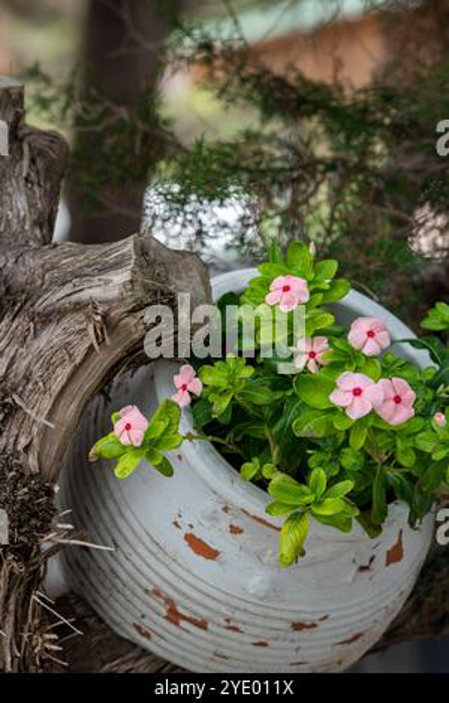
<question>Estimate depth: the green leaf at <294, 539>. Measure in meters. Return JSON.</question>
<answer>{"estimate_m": 1.30}</answer>
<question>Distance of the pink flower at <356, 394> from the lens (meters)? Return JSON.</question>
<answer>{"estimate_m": 1.27}</answer>
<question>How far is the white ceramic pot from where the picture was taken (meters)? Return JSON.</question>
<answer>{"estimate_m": 1.41}</answer>
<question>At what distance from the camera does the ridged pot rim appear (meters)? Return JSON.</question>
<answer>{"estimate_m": 1.39}</answer>
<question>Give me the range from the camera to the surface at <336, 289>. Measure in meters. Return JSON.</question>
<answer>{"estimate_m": 1.37}</answer>
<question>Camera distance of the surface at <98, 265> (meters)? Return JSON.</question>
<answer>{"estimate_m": 1.40}</answer>
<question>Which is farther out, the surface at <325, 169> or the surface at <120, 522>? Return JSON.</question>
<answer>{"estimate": "surface at <325, 169>"}</answer>
